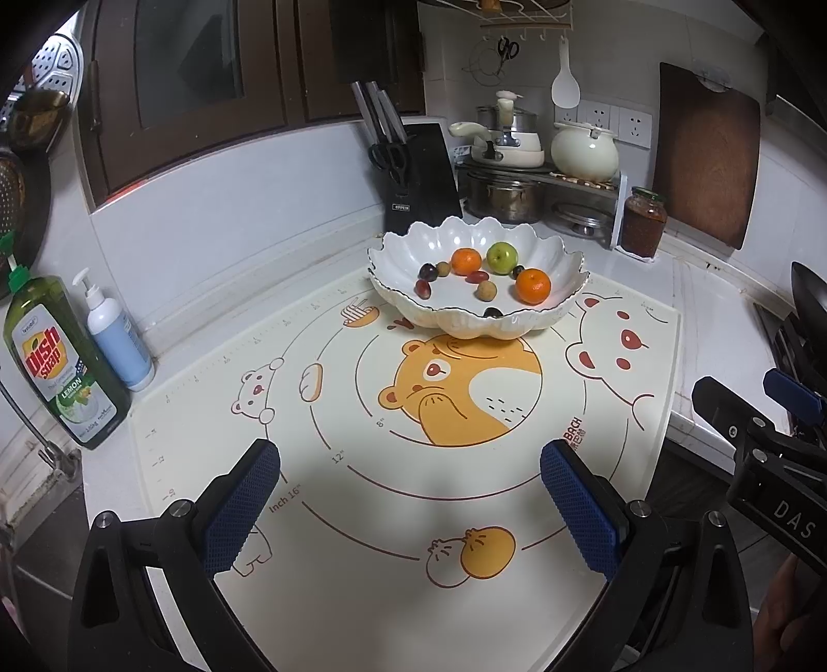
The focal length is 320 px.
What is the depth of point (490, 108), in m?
0.532
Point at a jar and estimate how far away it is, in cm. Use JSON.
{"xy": [642, 223], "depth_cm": 48.3}
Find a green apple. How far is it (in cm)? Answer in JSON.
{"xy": [502, 256], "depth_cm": 43.3}
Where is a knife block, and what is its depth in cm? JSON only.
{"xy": [422, 176], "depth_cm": 51.3}
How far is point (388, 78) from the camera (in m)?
0.535
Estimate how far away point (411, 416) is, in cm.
28.6
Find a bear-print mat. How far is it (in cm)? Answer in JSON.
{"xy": [393, 497], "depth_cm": 22.6}
